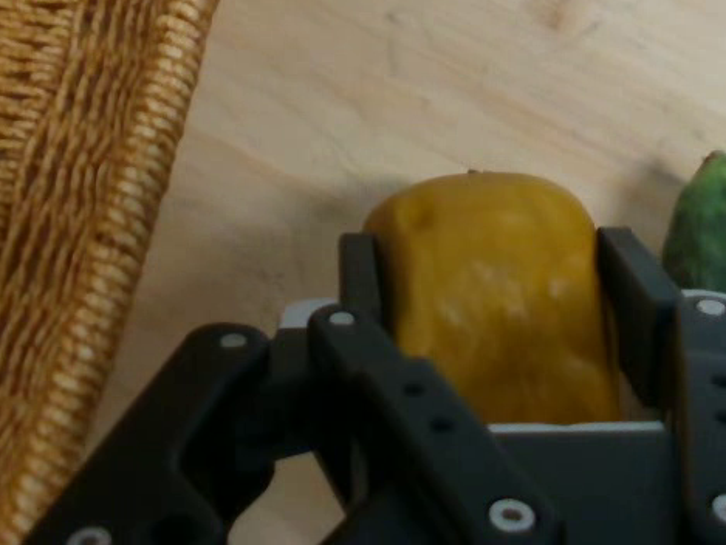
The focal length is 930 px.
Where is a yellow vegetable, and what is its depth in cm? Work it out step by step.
Pixel: (486, 251)
Endpoints: (393, 320), (599, 287)
Apparent size = √((599 − 393)² + (320 − 287)²) = 209 px
Physical size ≈ 4.0 cm
Depth = focal length × physical size / apparent size = 930 × 4.0 / 209 = 17.8 cm
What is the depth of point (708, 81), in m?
0.265
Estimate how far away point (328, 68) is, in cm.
25.8
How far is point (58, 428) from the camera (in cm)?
15.8
